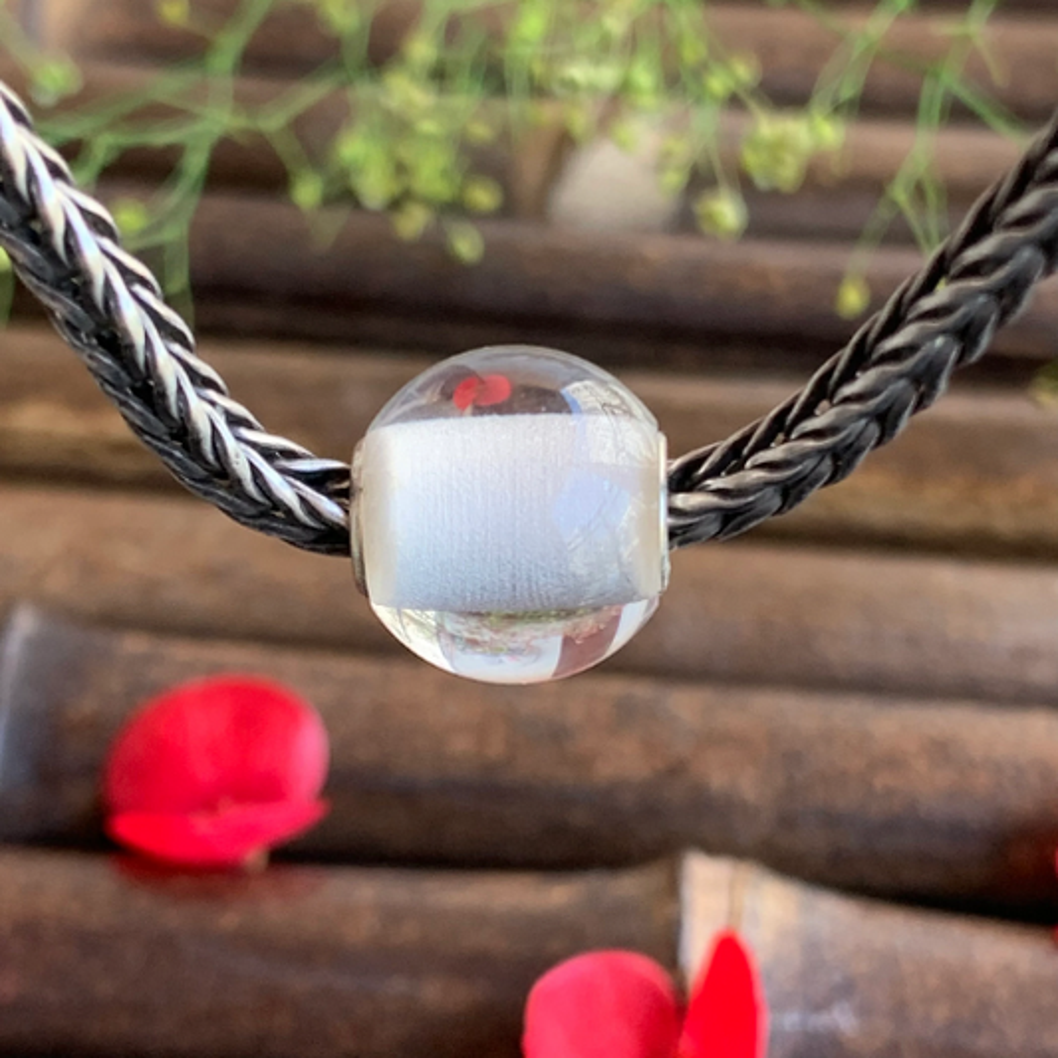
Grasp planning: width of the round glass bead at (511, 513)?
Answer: 1.2 cm
